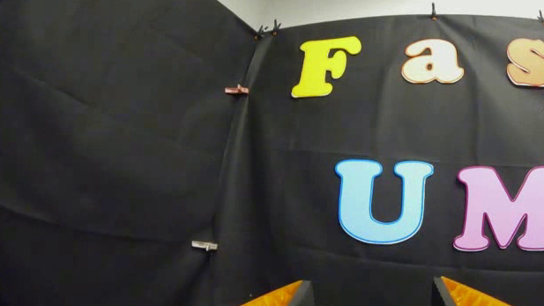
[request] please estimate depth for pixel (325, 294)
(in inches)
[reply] 33.7 in
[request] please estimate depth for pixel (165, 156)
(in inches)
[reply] 35.9 in
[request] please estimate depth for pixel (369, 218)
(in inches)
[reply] 33.3 in
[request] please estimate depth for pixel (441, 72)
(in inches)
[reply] 33.2 in
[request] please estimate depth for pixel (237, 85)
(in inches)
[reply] 46.6 in
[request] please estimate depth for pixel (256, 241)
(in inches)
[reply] 41.3 in
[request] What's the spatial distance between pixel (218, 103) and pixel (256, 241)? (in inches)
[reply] 24.1 in
